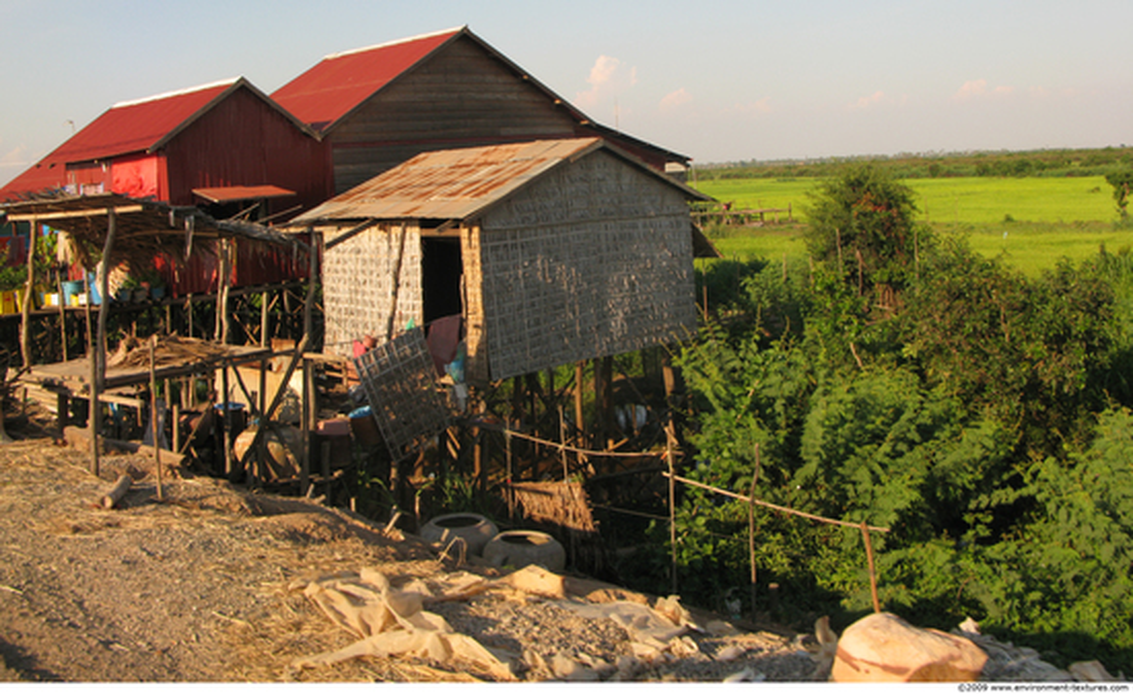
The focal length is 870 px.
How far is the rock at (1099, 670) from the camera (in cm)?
536.5
